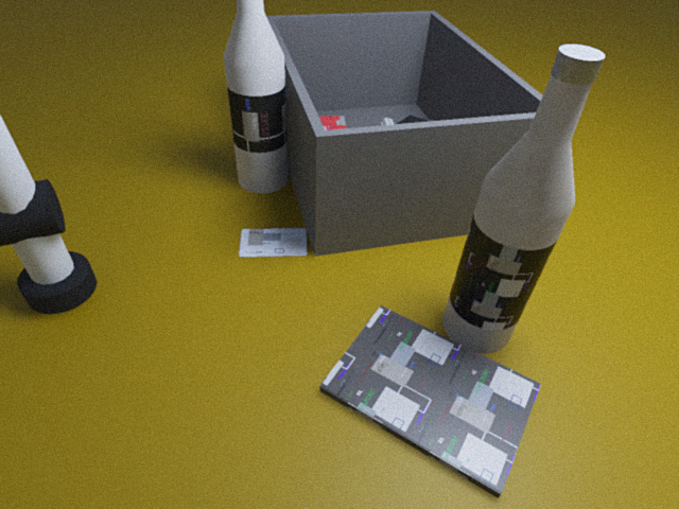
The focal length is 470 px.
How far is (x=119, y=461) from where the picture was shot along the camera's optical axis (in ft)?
1.321

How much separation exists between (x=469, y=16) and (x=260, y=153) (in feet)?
3.434

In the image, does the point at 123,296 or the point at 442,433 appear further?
the point at 123,296

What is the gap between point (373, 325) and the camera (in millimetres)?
511

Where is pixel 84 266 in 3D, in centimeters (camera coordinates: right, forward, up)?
(-28.3, 52.1, -1.4)

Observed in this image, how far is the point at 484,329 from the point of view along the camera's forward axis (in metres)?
0.475

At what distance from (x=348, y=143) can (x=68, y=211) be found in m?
0.413

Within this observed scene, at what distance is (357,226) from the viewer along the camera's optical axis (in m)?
0.584

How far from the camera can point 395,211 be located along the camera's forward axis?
0.583 m

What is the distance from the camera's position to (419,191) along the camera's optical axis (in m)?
0.570

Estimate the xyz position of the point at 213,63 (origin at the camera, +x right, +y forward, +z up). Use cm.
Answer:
(-28.0, 104.5, 42.6)

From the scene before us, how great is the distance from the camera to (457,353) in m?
0.488

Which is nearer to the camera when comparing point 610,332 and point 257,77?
point 610,332

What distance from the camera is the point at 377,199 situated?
563 mm

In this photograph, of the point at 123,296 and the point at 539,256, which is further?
the point at 123,296

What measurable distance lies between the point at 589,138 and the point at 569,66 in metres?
0.629

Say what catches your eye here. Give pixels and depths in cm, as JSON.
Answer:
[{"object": "bottle", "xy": [521, 212], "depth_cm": 37.7}, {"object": "card", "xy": [273, 242], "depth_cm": 61.6}, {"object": "book", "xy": [435, 397], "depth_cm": 45.0}]

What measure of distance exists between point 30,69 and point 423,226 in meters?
0.908
